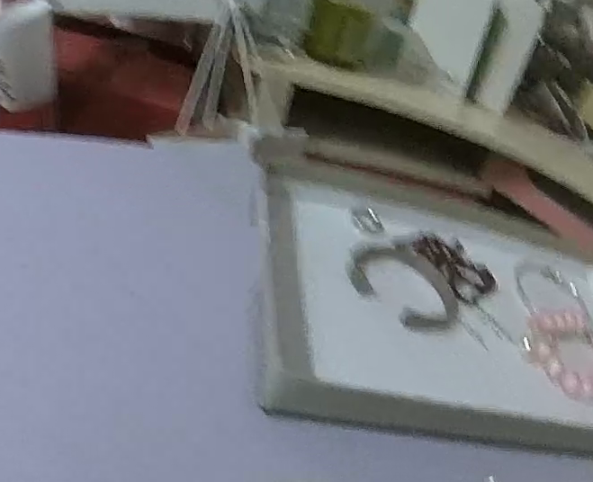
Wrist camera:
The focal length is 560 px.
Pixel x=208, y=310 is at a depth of twenty-seven centimetres.
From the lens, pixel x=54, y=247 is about twenty-eight centimetres away.
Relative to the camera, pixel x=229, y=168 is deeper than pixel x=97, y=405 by nineteen centimetres.
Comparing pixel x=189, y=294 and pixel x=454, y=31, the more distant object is pixel x=454, y=31.
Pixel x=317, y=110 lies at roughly eighty centimetres from the camera.
